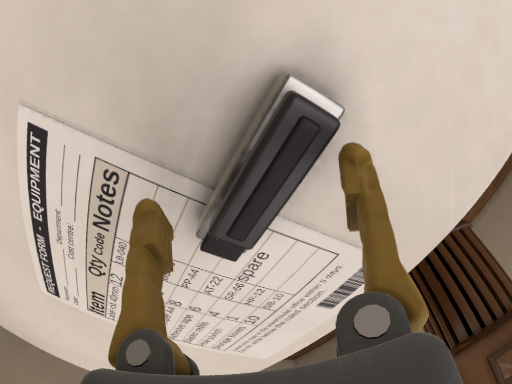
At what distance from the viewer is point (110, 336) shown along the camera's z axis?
0.335 m

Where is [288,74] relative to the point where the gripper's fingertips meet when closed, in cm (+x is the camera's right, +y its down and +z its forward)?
(2.1, -6.2, -1.4)

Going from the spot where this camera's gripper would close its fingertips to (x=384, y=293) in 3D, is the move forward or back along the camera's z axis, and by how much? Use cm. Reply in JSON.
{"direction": "back", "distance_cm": 7.9}

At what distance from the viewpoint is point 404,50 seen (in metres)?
0.126

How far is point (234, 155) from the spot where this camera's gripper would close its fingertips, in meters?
0.033

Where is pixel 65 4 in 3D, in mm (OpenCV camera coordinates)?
(-123, -121, 94)

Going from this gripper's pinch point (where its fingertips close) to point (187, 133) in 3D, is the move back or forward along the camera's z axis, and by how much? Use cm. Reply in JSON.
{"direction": "forward", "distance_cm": 1.8}

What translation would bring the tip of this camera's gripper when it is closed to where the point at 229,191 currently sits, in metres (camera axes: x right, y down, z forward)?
(-0.012, 0.000, 0.012)

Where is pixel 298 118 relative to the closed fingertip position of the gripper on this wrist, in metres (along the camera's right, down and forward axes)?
(0.025, -0.037, -0.016)

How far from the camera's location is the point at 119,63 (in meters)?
0.124

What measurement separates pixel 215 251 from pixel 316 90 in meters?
0.127

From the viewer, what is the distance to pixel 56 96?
12.8 centimetres

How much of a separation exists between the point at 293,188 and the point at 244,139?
0.042 metres

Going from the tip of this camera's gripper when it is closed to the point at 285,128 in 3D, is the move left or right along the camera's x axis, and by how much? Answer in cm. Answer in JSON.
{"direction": "right", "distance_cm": 1.9}

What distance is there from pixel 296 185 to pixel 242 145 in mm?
40

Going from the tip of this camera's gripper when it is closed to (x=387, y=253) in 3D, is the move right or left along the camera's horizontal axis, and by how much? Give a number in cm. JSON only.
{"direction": "right", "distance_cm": 4.4}

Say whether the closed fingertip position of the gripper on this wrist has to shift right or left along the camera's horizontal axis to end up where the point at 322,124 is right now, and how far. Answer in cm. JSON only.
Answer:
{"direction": "right", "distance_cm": 3.8}

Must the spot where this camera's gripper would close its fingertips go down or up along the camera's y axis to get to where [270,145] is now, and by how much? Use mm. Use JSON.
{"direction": "up", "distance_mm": 24}

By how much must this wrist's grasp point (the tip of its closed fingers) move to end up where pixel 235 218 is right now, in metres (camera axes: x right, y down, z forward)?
(-0.009, 0.016, 0.016)

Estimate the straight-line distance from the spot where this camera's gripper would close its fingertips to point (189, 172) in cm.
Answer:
5.6
